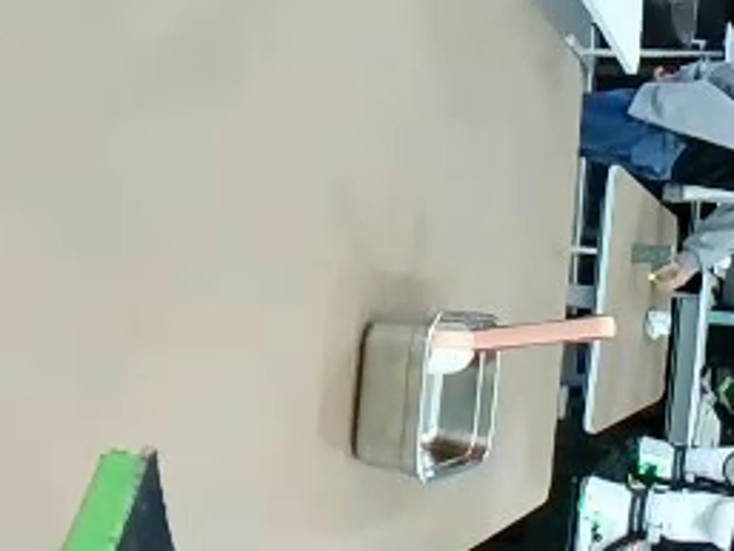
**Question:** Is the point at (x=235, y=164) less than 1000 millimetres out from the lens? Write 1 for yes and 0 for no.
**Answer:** 1

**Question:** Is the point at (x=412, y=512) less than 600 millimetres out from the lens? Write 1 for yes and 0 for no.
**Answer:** 0

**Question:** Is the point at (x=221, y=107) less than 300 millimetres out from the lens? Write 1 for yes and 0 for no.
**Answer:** 0

